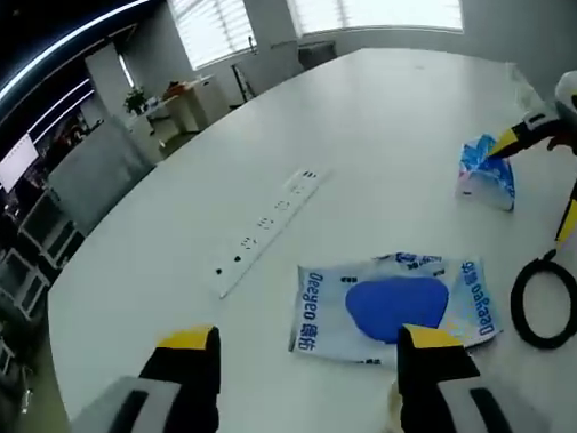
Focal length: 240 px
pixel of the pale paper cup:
pale paper cup not found
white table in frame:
yes
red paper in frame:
no
